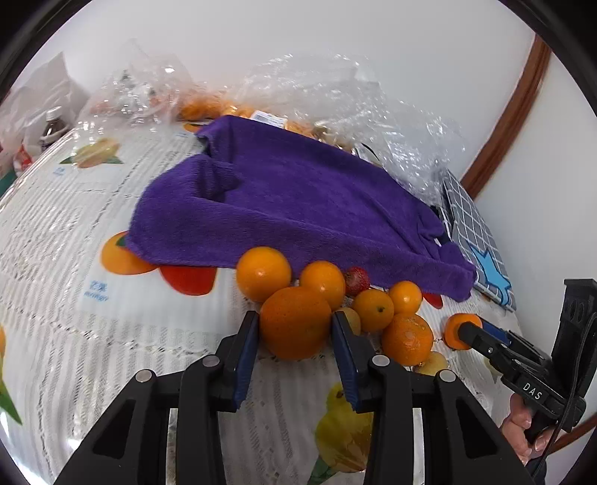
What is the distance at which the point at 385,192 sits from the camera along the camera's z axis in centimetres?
34.1

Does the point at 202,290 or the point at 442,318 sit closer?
the point at 202,290

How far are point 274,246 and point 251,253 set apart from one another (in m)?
0.020

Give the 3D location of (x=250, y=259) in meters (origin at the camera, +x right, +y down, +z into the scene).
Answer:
(-0.026, 0.000, 0.133)

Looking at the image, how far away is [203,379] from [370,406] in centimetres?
5.7

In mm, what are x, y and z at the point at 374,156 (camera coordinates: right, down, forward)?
(136, -175, 348)

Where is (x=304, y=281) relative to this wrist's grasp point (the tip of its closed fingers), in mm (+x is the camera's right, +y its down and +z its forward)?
(6, -20, 17)

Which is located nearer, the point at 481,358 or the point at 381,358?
the point at 381,358

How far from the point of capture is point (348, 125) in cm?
35.8

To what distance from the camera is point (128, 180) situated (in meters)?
0.162

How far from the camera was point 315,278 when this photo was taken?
0.472 feet

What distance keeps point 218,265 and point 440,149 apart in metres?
0.409

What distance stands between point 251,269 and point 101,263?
0.101 meters

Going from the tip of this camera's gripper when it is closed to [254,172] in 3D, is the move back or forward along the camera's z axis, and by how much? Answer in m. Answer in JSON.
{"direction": "forward", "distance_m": 0.107}

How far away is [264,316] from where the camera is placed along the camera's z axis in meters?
0.113

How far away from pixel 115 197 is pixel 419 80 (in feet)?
2.019

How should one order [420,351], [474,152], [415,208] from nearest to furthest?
[420,351] → [415,208] → [474,152]

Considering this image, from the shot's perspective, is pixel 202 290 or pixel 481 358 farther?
pixel 481 358

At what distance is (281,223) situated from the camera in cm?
14.4

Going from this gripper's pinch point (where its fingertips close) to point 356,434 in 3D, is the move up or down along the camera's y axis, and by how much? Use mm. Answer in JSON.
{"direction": "down", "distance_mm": 69}

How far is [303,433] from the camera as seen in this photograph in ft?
0.316

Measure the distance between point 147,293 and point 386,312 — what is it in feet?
0.492

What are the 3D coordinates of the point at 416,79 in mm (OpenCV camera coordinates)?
(285, -419, 357)

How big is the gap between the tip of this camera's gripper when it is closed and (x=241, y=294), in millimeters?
38

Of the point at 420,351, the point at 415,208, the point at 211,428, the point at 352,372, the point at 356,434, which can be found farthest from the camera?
the point at 415,208

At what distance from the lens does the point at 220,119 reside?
235mm

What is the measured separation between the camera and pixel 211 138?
19.0 cm
